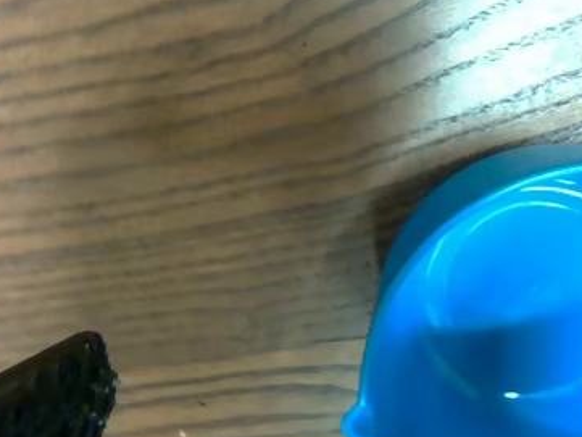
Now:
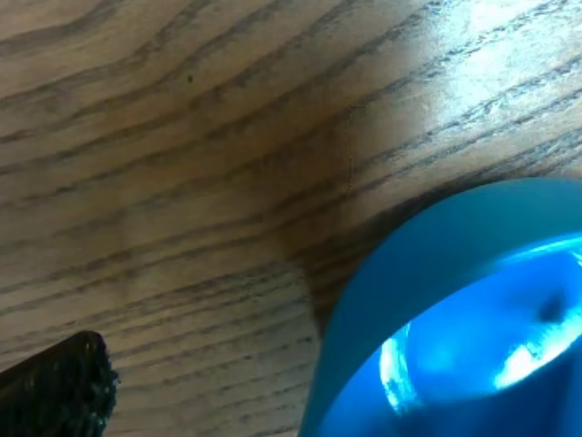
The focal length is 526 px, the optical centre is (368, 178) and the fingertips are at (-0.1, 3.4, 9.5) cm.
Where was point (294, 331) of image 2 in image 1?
[358, 256]
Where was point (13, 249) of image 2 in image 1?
[145, 165]
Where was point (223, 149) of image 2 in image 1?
[322, 101]
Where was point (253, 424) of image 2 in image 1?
[312, 332]
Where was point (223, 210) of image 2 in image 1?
[314, 150]
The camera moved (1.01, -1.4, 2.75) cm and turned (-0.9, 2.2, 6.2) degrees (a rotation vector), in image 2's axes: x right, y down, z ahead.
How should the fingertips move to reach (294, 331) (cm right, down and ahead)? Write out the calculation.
In image 1: (358, 256)
Lens distortion: small
With the camera's turn undone = (358, 256) rotated by (0.9, -2.2, -6.2) degrees = (346, 249)
Shift in y = 249 − 331 = -82 px
Pixels from centre = 249 − 178 = 71 px
Depth = (focal length × move down − pixels from centre × move ahead) / shift = (526 × (-1.4) − 71 × 2.75) / (-82) = (-736.4 − 195.25) / (-82) = -931.65 / (-82) = 11.4 cm
Right of the camera = (x − centre x) × depth / focal length = (294 − 368) × 11.4 / 526 = -1.6 cm
Down from the camera = (y − centre y) × depth / focal length = (331 − 178) × 11.4 / 526 = 3.3 cm
Offset = (right, down, depth) − fingertips = (-1.6, 3.3, 11.4) − (-0.1, 3.4, 9.5) = (-1.5, -0.1, 1.9) cm
If I closed now, would that point be between the fingertips? no
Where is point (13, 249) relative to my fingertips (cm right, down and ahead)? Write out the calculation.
In image 1: (145, 165)
Lens distortion: small
With the camera's turn undone = (145, 165) rotated by (0.9, -2.2, -6.2) degrees = (120, 182)
Shift in x = 120 − 13 = 107 px
Pixels from centre = 120 − 368 = -248 px
Depth = (focal length × move right − pixels from centre × move ahead) / shift = (526 × 1.01 − (-248) × 2.75) / 107 = (531.26 − (-682)) / 107 = 1213.26 / 107 = 11.3 cm
Right of the camera = (x − centre x) × depth / focal length = (13 − 368) × 11.3 / 526 = -7.6 cm
Down from the camera = (y − centre y) × depth / focal length = (249 − 178) × 11.3 / 526 = 1.5 cm
Offset = (right, down, depth) − fingertips = (-7.6, 1.5, 11.3) − (-0.1, 3.4, 9.5) = (-7.5, -1.9, 1.8) cm
If I closed now, would that point be between the fingertips? no
